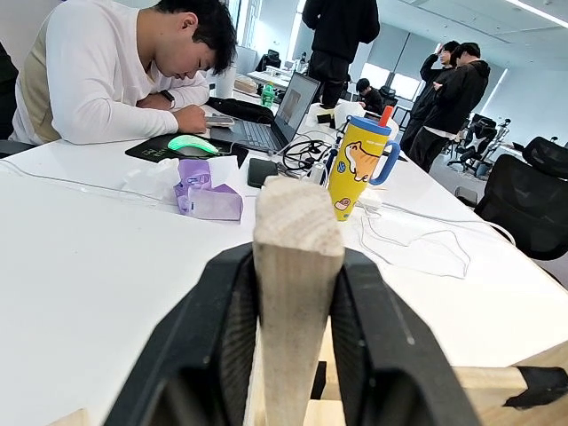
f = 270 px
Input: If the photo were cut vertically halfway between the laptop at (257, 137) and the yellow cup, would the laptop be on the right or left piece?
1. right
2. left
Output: 2. left
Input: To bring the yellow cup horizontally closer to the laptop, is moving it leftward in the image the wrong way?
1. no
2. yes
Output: 1. no
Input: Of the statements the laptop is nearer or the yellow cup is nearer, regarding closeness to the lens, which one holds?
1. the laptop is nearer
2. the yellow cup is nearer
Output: 2. the yellow cup is nearer
